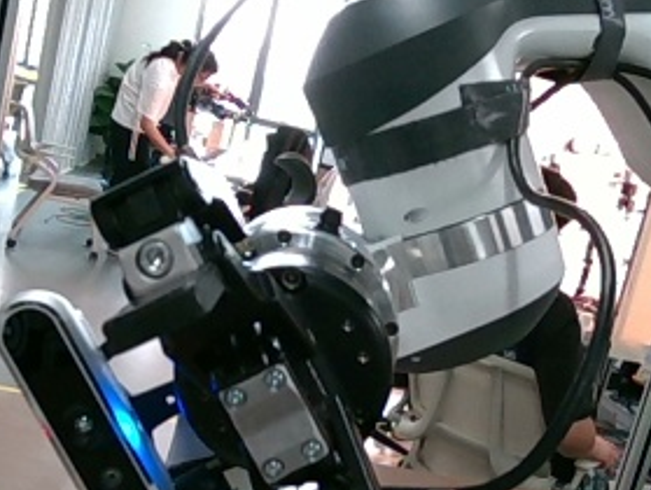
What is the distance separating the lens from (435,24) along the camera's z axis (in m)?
0.406

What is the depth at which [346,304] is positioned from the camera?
34.8cm

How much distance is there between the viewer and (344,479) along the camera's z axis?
0.331m

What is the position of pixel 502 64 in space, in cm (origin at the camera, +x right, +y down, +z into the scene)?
(8.4, -8.5, 42.6)

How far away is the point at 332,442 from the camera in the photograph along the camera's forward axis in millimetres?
333

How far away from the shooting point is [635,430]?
1564mm

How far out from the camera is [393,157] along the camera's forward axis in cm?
41.0

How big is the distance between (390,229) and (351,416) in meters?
0.101

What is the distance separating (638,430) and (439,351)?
128.9 centimetres

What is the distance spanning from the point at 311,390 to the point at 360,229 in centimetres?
10.9

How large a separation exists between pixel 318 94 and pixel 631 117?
0.718 ft

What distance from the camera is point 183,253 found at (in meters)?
0.317

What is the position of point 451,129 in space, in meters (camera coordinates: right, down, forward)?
(0.057, -0.051, 0.405)

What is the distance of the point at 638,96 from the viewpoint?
51.4cm

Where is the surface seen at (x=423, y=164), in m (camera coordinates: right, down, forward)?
(0.045, -0.036, 0.408)

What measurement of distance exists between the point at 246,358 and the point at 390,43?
161 millimetres

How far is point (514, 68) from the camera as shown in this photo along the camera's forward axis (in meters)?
0.438
